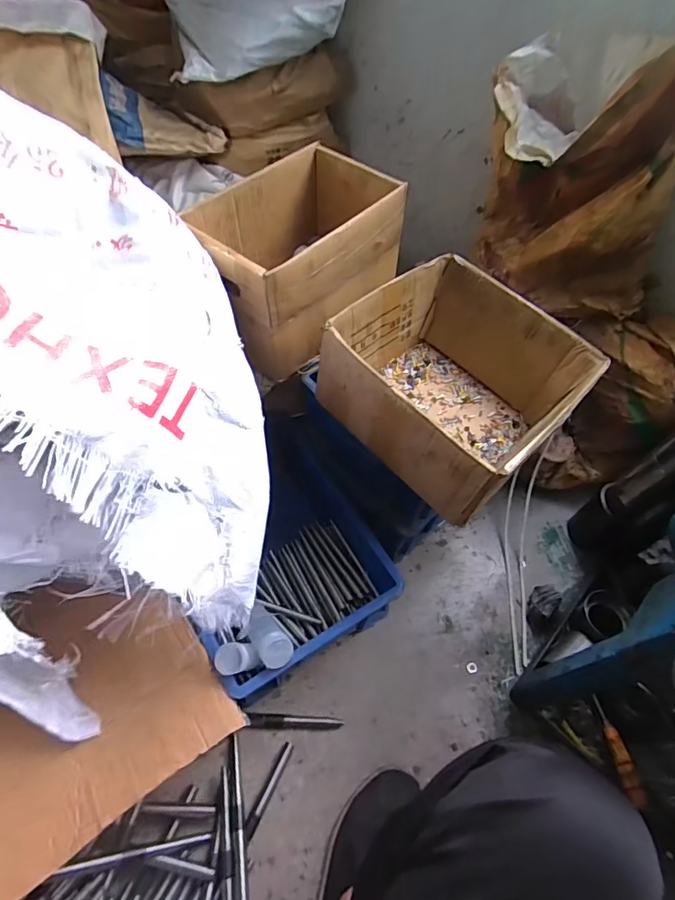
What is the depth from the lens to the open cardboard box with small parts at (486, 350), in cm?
69.3
